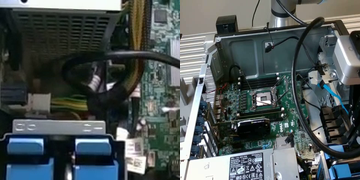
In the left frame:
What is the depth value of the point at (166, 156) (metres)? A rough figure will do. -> ~0.31 meters
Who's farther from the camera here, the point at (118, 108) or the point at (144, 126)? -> The point at (144, 126)
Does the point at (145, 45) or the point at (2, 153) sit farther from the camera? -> The point at (145, 45)
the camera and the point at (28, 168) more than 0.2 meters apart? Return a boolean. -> False
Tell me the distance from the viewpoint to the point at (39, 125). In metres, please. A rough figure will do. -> ~0.17 meters
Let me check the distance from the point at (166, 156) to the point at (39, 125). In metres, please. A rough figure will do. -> ~0.17 meters
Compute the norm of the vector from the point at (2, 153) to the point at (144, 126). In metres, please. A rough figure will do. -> ~0.17 meters
